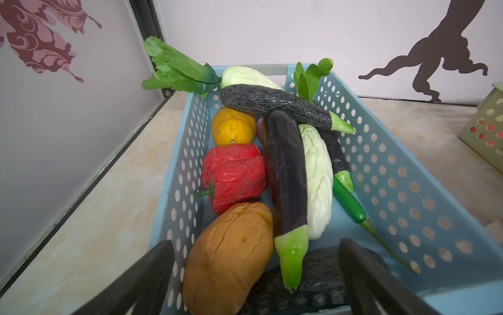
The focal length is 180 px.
What is the lateral distance, with direction, from the gripper tips to the dimpled yellow fruit at <233, 124>? Answer in a sentence.
=> My estimate is 2.3 cm to the left.
How much distance separates the camera from the blue basket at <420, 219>? Answer in a sentence.
=> The blue basket sits about 14.5 cm away.
How far do you have to raise or lower the gripper, in its own frame, to point straight at the dimpled yellow fruit at <233, 124>? Tell me briefly.
=> 1.5 cm up relative to the gripper axis.
Which side would I find the blue basket on relative to my fingers, left or right? Tell me briefly.
=> Right.
Compute the distance along the gripper's forward axis from the finger tips to the dimpled yellow fruit at <233, 124>. Tell me briefly.
=> About 15.5 cm.
